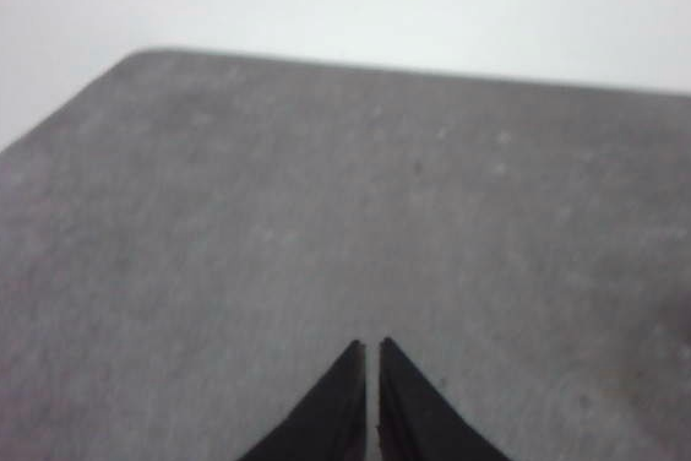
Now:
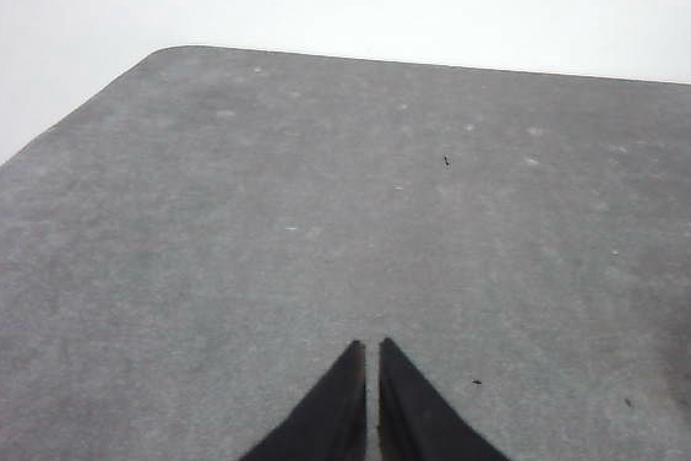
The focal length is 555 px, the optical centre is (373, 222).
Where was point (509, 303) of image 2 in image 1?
[475, 306]
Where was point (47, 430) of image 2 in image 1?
[29, 435]
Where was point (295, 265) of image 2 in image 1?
[271, 271]
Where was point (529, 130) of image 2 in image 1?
[498, 137]
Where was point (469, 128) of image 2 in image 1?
[441, 134]
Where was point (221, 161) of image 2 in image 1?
[197, 167]
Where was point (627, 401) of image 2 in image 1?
[583, 399]
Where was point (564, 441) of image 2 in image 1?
[523, 437]
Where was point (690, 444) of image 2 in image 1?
[639, 438]
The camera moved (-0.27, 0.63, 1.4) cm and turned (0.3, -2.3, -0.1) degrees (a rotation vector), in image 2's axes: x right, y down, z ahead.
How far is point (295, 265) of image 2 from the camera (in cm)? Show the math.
In image 1: (271, 271)
Lens distortion: small
With the camera's turn undone = (271, 271) rotated by (-0.3, 2.3, 0.1) degrees = (294, 273)
Shift in y = 273 - 265 = 8 px, too small to triangulate
Depth ≈ 34.3 cm
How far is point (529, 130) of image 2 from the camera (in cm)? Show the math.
In image 1: (498, 137)
Lens distortion: small
With the camera's turn undone = (498, 137) rotated by (-0.3, 2.3, 0.1) degrees = (522, 139)
Shift in y = 139 - 130 = 9 px, too small to triangulate
Depth ≈ 54.9 cm
